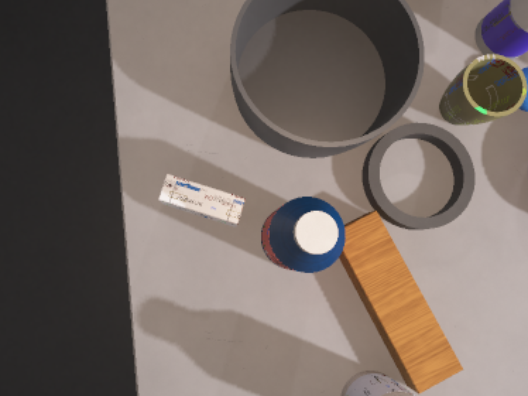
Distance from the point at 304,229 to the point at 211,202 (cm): 11
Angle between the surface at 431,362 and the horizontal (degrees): 0
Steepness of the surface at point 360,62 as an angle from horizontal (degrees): 0
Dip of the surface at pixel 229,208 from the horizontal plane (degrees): 0
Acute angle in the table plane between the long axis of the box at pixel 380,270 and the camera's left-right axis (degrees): 63
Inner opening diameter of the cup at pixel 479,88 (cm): 5
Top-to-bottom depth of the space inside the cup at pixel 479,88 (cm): 8
